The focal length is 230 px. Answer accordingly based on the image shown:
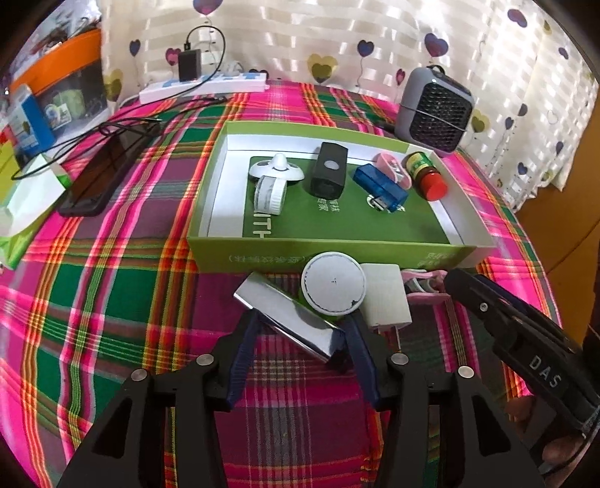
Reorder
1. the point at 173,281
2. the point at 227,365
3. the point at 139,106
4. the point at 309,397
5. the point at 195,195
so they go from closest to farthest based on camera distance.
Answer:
the point at 227,365, the point at 309,397, the point at 173,281, the point at 195,195, the point at 139,106

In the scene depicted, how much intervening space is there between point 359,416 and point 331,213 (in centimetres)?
14.7

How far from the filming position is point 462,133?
0.830 feet

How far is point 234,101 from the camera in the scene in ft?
0.99

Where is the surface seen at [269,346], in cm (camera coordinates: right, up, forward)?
(-1.7, -5.1, 12.1)

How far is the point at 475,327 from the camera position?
144 millimetres

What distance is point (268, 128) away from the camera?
0.653 ft

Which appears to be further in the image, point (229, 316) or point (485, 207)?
point (485, 207)

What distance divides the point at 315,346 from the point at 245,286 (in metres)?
0.05

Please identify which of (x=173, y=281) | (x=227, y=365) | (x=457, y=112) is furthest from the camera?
(x=457, y=112)

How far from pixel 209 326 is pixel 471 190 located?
36.9 cm

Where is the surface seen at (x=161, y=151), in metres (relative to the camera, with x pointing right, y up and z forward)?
(-0.153, 0.115, 0.206)

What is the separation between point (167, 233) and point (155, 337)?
77 mm

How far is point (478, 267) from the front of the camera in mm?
178

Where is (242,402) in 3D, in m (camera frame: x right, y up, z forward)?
(-0.030, -0.077, 0.101)

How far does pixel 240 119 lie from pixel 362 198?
193 millimetres

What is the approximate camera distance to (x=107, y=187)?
0.16 meters

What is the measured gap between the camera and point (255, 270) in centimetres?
13.9

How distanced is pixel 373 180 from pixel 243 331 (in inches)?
6.64

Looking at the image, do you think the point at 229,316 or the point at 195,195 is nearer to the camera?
the point at 229,316

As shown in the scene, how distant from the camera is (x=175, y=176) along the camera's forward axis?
184 millimetres

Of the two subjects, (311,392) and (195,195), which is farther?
(195,195)

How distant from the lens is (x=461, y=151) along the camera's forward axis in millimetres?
371
